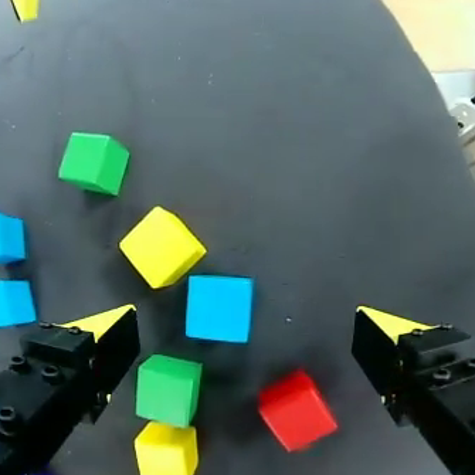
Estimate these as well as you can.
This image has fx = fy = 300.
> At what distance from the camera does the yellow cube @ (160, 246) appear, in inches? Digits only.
5.6
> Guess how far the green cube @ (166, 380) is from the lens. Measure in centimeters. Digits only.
12.7
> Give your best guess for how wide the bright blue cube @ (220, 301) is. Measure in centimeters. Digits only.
3.0
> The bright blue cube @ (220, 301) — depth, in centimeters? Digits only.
13.5
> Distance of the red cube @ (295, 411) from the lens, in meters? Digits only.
0.119
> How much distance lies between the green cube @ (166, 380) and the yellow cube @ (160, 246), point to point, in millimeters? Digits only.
70
